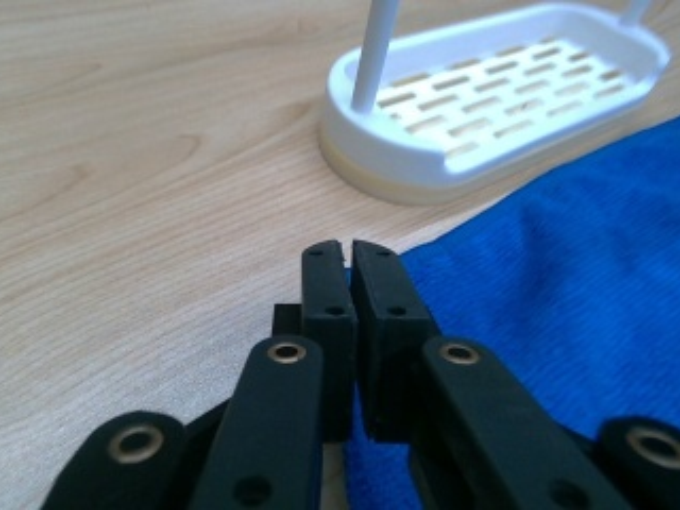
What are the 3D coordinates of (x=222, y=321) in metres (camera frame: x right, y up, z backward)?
(-0.034, -0.019, -0.130)

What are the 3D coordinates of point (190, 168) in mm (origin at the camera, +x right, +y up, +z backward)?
(-55, 31, -164)

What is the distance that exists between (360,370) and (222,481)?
0.135ft

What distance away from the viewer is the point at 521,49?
9.08 inches

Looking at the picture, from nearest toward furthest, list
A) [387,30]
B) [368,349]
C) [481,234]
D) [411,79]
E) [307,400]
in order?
[307,400] < [368,349] < [387,30] < [481,234] < [411,79]

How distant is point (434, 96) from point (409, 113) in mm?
19

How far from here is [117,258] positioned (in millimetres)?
137

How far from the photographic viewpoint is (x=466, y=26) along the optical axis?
0.696ft

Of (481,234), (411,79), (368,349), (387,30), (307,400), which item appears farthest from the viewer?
(411,79)

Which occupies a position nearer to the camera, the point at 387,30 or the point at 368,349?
the point at 368,349

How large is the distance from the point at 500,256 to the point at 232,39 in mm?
163

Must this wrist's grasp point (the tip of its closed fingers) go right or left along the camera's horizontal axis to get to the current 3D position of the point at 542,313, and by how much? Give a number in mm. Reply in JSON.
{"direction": "right", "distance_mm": 61}

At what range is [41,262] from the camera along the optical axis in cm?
13.1

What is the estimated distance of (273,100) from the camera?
0.197m

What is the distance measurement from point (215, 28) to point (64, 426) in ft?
0.642

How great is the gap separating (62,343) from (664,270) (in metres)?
0.191

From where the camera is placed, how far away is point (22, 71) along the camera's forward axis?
0.597ft

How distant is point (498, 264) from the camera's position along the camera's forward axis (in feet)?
0.515

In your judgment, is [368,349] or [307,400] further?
[368,349]

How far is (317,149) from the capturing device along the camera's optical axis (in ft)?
0.599

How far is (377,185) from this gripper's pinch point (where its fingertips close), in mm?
62

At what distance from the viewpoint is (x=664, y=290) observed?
16.0 centimetres

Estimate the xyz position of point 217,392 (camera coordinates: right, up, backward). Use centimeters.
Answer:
(-3.2, -3.6, -11.7)

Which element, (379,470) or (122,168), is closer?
(379,470)

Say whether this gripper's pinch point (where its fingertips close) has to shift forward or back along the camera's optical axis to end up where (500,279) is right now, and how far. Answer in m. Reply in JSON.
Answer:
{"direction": "forward", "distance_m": 0.042}

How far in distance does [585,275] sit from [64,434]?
15.8cm

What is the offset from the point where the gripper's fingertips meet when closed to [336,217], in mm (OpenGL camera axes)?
(-1, 15, -50)
